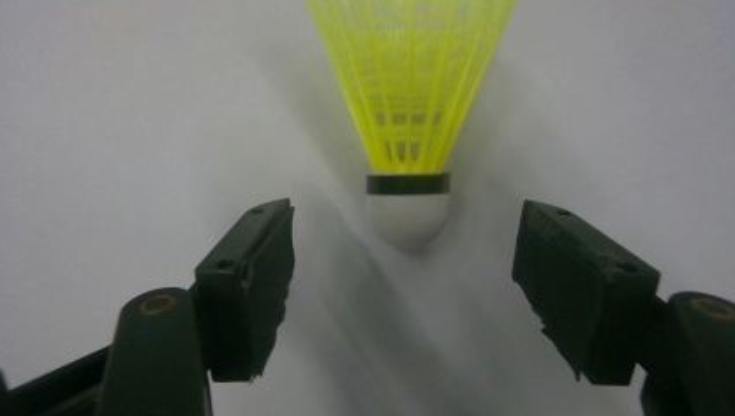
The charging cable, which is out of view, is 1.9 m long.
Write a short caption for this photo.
A yellow shuttlecock lies on a pale surface between the dark jaws of a gripper.
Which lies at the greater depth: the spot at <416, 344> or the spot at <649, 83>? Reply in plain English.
I'd go with the spot at <649, 83>.
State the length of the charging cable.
The charging cable is 1.9 m long.
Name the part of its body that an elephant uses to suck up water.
Its trunk
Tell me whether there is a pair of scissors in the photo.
No, there are no scissors in the photo.
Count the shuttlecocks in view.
There is one shuttlecock in view.
